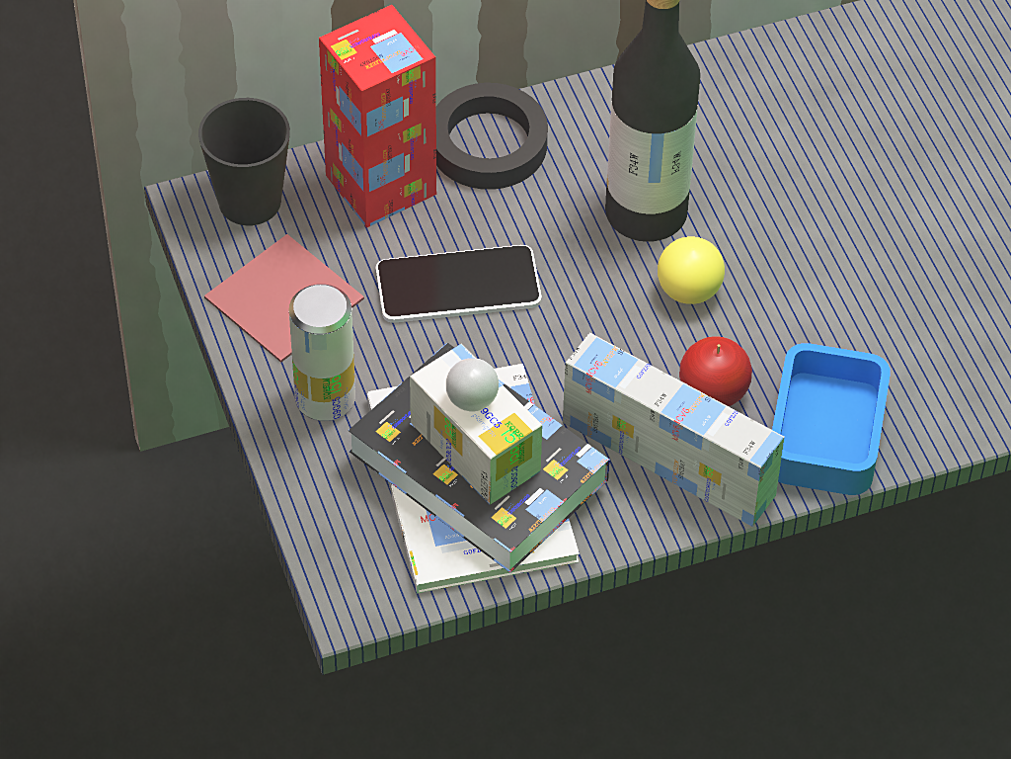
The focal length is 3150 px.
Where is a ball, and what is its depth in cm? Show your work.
Location: (472, 384)
Edges: (445, 384), (498, 384)
Size in the image = 498 - 445 = 53 px
Real size ~ 4.3 cm
Depth = focal length * real size / size in the image = 3150 * 4.3 / 53 = 255.6 cm
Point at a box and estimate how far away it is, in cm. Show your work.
Location: (379, 115)
Edges: (322, 119), (436, 113)
Size in the image = sqrt((436 - 322)**2 + (119 - 113)**2) = 114 px
Real size ~ 10.6 cm
Depth = focal length * real size / size in the image = 3150 * 10.6 / 114 = 292.9 cm
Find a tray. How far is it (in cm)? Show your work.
Location: (830, 417)
Edges: (776, 410), (880, 427)
Size in the image = sqrt((880 - 776)**2 + (427 - 410)**2) = 105 px
Real size ~ 9.1 cm
Depth = focal length * real size / size in the image = 3150 * 9.1 / 105 = 273.0 cm
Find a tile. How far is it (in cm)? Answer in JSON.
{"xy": [272, 292], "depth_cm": 282.7}
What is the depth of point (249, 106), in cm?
284.3
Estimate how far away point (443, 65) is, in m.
3.184
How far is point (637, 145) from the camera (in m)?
2.769
